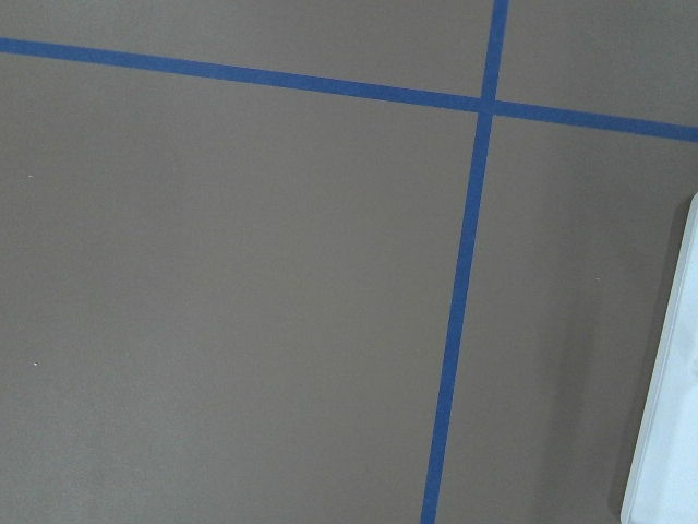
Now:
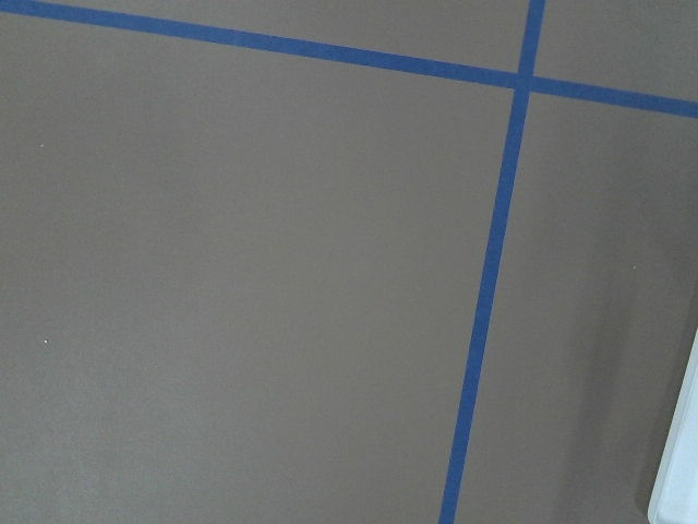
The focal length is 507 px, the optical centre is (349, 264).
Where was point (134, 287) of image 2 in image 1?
[120, 310]
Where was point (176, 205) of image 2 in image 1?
[159, 230]
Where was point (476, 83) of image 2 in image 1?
[441, 108]
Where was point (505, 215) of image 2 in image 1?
[473, 232]
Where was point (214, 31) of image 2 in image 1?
[192, 64]
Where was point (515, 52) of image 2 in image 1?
[478, 78]
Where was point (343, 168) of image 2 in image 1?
[317, 191]
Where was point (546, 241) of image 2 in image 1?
[514, 256]
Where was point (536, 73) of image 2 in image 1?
[498, 98]
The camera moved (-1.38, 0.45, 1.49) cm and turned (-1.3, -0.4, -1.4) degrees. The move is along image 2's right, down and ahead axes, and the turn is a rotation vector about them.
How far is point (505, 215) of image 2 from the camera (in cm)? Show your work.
Match in image 1: (473, 232)
Lens distortion: small
Corrected for the turn = (473, 232) rotated by (1.3, 0.4, 1.4) degrees = (478, 223)
Disparity in x = 478 − 505 = -27 px
Pixels from centre = 478 − 349 = 129 px
Depth = (focal length × move right − pixels from centre × move ahead) / disparity = (507 × (-1.38) − 129 × 1.49) / (-27) = (-699.66 − 192.21) / (-27) = -891.87 / (-27) = 33.0 cm
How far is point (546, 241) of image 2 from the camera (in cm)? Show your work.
Match in image 1: (514, 256)
Lens distortion: small
Corrected for the turn = (514, 256) rotated by (1.3, 0.4, 1.4) degrees = (518, 249)
Disparity in x = 518 − 546 = -28 px
Pixels from centre = 518 − 349 = 169 px
Depth = (focal length × move right − pixels from centre × move ahead) / disparity = (507 × (-1.38) − 169 × 1.49) / (-28) = (-699.66 − 251.81) / (-28) = -951.47 / (-28) = 34.0 cm
